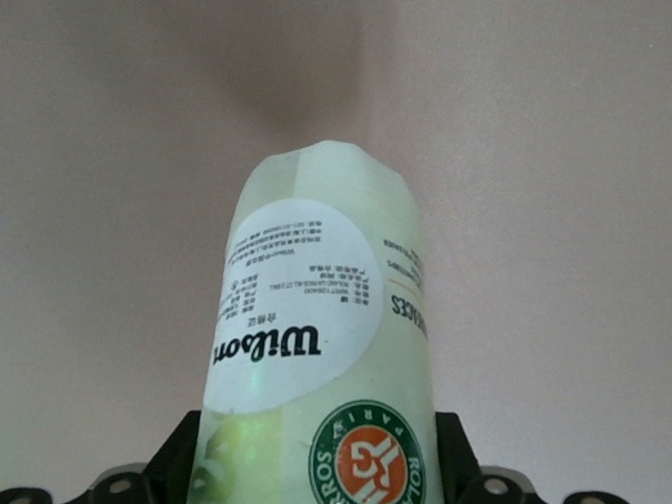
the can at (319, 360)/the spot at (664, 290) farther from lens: the spot at (664, 290)
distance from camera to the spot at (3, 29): 24.1 cm
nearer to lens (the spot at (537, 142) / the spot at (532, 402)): the spot at (537, 142)
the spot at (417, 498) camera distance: 12.2 cm
